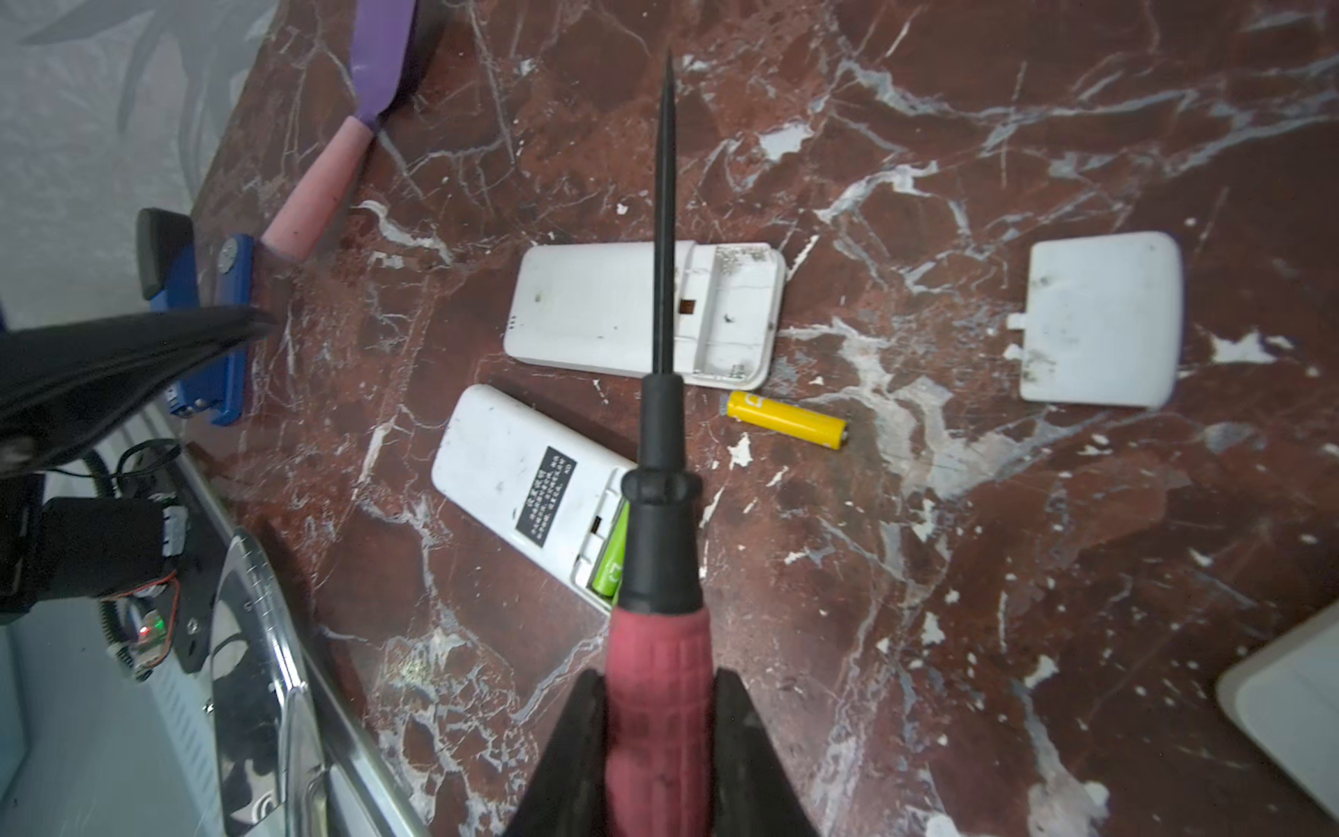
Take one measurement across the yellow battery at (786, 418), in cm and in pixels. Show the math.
Real size ≈ 4.4 cm
Edges: (727, 402), (846, 436)
Apparent size = √((846 - 727)² + (436 - 402)²) = 124 px
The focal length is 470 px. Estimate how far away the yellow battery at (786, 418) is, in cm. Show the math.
Depth = focal length · real size / apparent size = 470 · 4.4 / 124 = 16.7 cm
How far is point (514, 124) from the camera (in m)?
0.275
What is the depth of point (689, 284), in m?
0.188
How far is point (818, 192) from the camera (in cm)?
18.9
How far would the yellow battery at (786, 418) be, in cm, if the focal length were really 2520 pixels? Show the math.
Depth = focal length · real size / apparent size = 2520 · 4.4 / 124 = 89.4 cm
